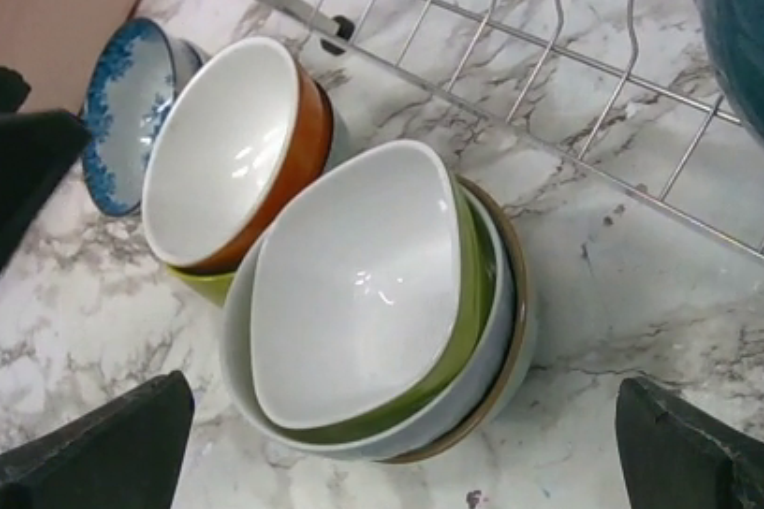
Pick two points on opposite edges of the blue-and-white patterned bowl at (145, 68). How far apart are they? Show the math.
Actual size ≈ 11.3 cm
Opposite edges: (90, 195), (163, 33)
Size in pixels = √((163 − 90)² + (195 − 33)²) = 178 px
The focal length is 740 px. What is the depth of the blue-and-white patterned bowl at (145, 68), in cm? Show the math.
Distance from the camera = focal length × actual size / size in pixels = 740 × 11.3 / 178 = 47.0 cm
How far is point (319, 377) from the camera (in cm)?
29.8
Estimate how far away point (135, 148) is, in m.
0.483
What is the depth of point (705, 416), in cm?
11.7
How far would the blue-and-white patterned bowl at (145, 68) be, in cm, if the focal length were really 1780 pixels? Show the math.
Distance from the camera = focal length × actual size / size in pixels = 1780 × 11.3 / 178 = 113.0 cm
